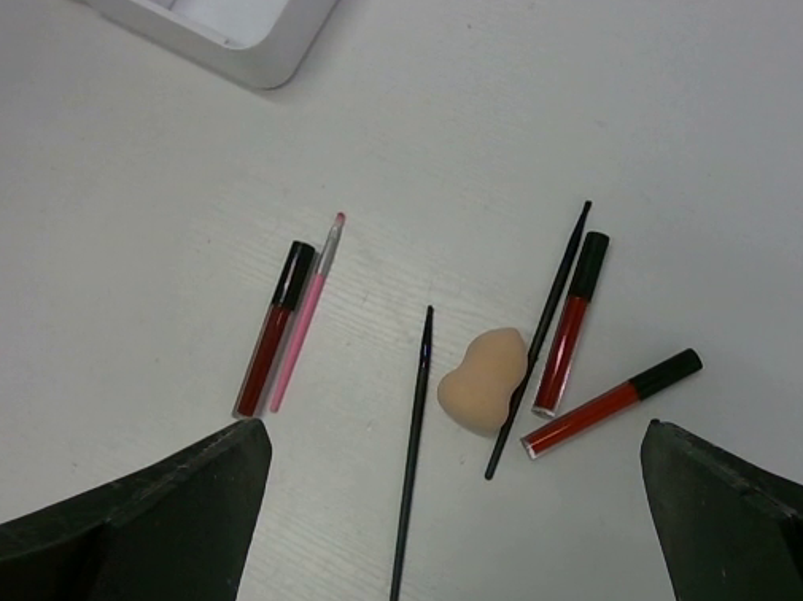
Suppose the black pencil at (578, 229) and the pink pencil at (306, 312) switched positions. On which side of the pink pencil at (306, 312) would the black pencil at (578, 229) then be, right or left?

Left

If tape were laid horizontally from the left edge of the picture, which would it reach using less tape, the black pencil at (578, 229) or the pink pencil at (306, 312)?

The pink pencil

